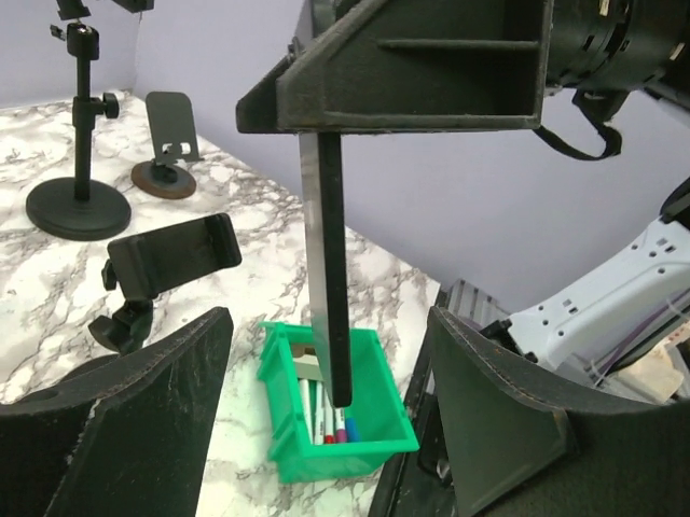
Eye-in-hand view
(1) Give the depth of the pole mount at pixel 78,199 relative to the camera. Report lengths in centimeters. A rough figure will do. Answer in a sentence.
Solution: From where the picture was taken, the pole mount at pixel 78,199 is about 52cm away.
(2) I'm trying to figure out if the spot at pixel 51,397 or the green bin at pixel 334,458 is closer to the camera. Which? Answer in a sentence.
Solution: Of the spot at pixel 51,397 and the green bin at pixel 334,458, the shallower in depth is the spot at pixel 51,397.
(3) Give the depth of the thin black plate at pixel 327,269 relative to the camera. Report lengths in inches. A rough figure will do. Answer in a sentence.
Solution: In this image, the depth of the thin black plate at pixel 327,269 is roughly 6in.
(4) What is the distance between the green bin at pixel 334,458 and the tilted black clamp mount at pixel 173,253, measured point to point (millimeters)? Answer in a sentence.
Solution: In the real scene, the green bin at pixel 334,458 and the tilted black clamp mount at pixel 173,253 are separated by 228mm, point to point.
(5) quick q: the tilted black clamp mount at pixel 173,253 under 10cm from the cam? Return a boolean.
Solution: False
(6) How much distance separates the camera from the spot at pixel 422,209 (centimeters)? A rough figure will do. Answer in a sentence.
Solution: The spot at pixel 422,209 appears at a camera distance of 76cm.
